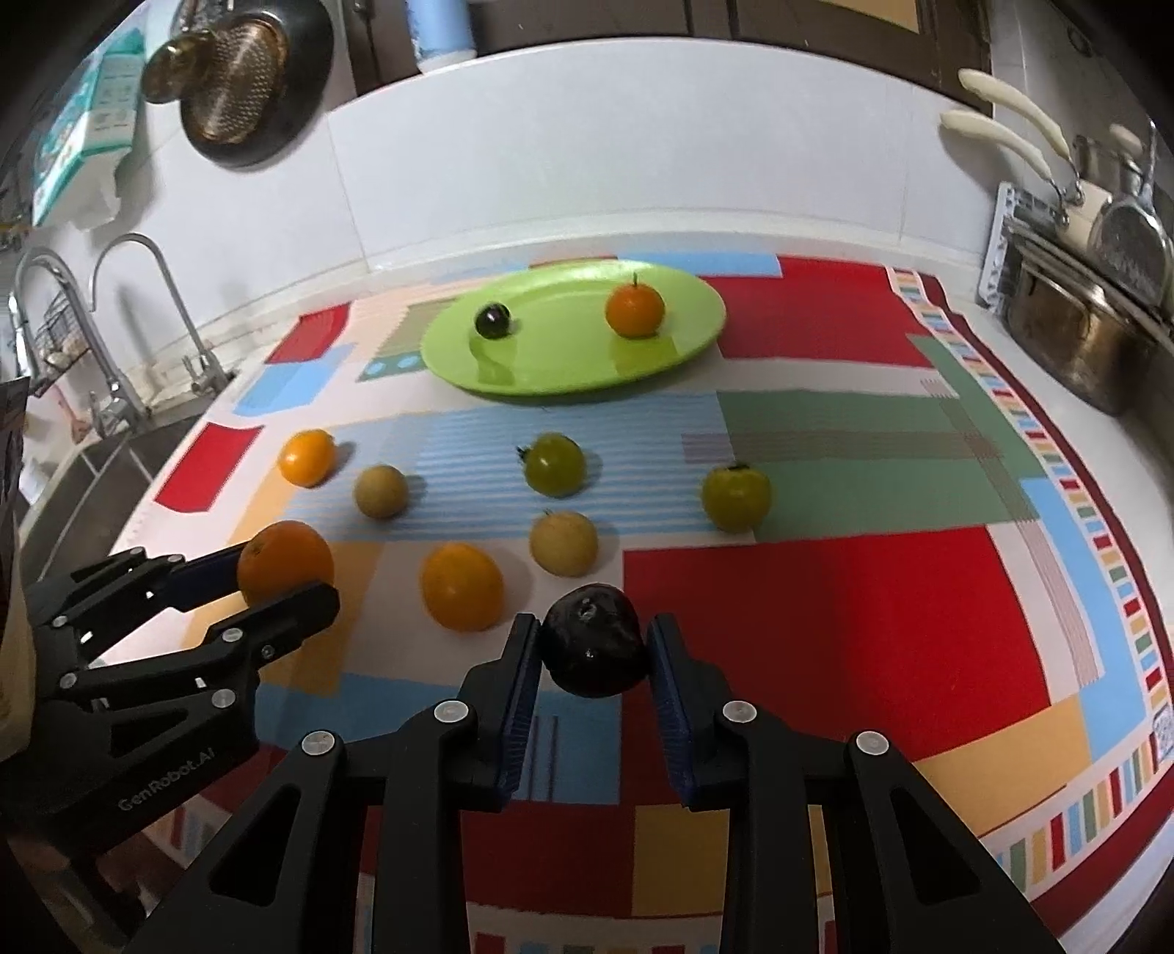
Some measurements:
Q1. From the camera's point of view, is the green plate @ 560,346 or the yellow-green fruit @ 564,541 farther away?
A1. the green plate

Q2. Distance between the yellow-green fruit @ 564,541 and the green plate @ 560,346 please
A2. 183 mm

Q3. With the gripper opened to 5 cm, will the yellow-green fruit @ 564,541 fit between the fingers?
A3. yep

